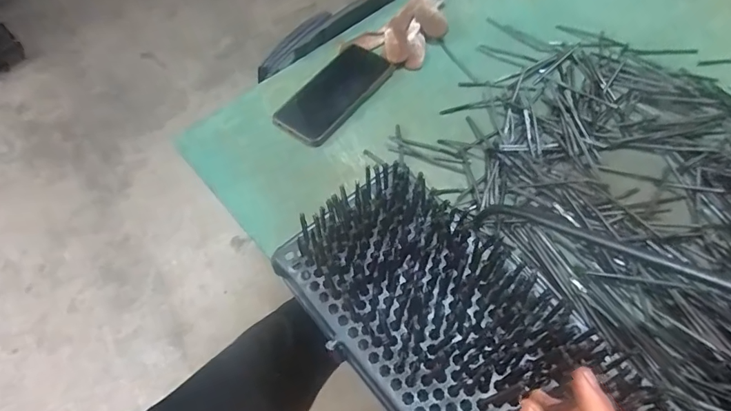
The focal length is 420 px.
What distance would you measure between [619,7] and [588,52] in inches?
4.35

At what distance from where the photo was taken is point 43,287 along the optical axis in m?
1.16

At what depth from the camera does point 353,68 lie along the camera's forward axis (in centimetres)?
55.5

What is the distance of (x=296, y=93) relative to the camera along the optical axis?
1.784 feet

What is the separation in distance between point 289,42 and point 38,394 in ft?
3.31

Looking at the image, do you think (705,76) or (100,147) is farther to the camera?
(100,147)

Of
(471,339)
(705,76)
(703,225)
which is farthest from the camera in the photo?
(705,76)

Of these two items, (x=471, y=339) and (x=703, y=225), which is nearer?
(x=471, y=339)

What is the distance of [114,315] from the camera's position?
1082mm

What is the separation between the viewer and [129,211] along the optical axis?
3.985ft

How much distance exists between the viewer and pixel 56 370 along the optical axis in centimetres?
101.5

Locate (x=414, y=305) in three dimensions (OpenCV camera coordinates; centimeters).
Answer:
(3.6, 7.5, 31.8)

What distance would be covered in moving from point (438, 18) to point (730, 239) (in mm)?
429

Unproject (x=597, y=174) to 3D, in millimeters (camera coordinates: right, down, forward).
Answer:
(255, -35, 467)

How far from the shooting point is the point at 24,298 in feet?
3.78

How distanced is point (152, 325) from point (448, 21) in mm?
964

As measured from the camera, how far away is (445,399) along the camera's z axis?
0.935ft

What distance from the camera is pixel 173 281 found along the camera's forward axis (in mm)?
1095

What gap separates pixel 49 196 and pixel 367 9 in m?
1.18

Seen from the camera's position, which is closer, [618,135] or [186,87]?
[618,135]

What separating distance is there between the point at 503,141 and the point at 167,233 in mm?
997

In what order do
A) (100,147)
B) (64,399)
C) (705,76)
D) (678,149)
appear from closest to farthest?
(678,149), (705,76), (64,399), (100,147)

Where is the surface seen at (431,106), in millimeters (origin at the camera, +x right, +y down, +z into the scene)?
(82, -123, 527)
